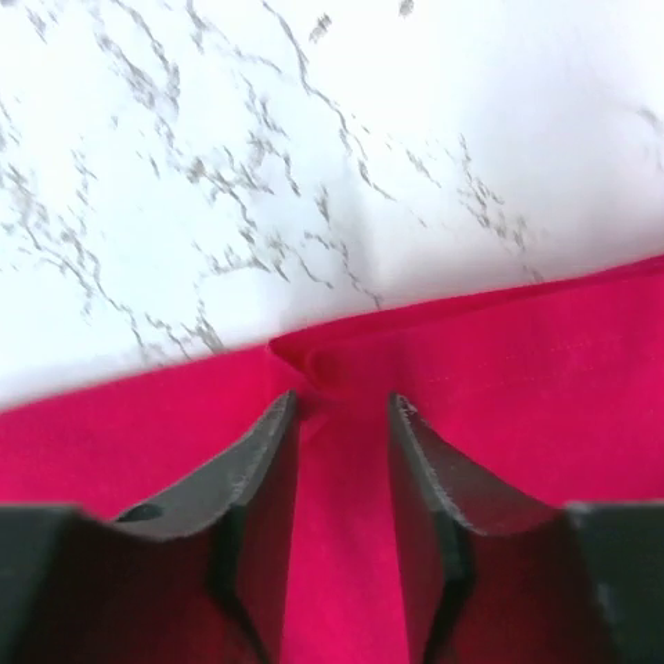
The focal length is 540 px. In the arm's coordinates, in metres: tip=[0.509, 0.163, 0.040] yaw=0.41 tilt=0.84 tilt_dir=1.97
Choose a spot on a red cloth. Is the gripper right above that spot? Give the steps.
Red cloth: pixel (638, 381)
Going straight down, the gripper lands at: (341, 403)
Gap right in the picture: about 0.088 m
Gap up in the picture: about 0.007 m
Picture right, in the arm's axes = (cos(yaw), sin(yaw)) = (cos(0.41), sin(0.41)) = (0.917, 0.399)
Picture up, in the arm's axes = (-sin(yaw), cos(yaw)) = (-0.399, 0.917)
Move = gap right * picture right + gap up * picture up = 0.088 * (0.917, 0.399) + 0.007 * (-0.399, 0.917) = (0.078, 0.042) m
New position = tip + move = (0.509, 0.163) + (0.078, 0.042) = (0.587, 0.205) m
Distance to move = sqrt(0.078^2 + 0.042^2) = 0.089 m
Lined up (within 0.02 m)? 0.089 >= 0.02, so no
